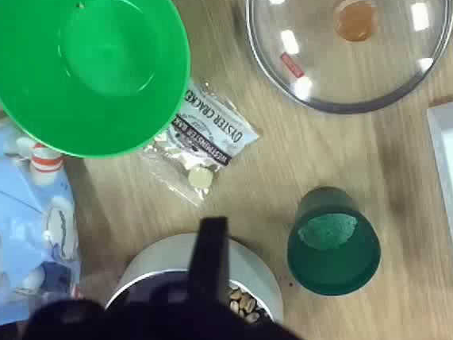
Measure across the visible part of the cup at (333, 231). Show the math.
Real size ≈ 9.5 cm
Opposite edges: (333, 187), (333, 295)
Size in the image = 295 - 187 = 108 px
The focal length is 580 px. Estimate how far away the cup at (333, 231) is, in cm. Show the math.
Distance = focal length * real size / size in the image = 580 * 9.5 / 108 = 51.0 cm
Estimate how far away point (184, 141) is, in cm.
51.5
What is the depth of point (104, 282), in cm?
58.4
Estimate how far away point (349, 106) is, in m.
0.52
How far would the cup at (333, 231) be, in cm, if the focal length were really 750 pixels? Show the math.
Distance = focal length * real size / size in the image = 750 * 9.5 / 108 = 66.0 cm
